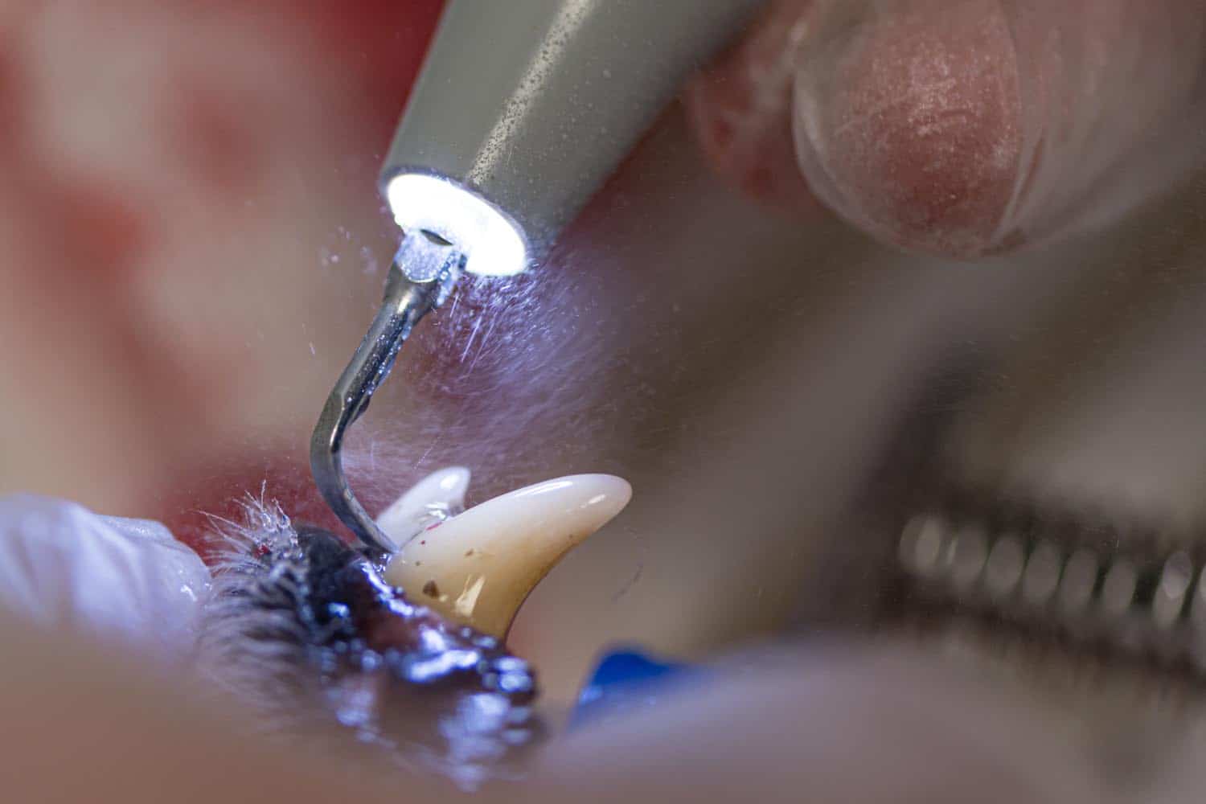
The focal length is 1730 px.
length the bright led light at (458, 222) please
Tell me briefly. It comes to about 1.1 cm.
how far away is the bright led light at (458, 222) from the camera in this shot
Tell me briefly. Roughly 11.8 cm from the viewpoint.
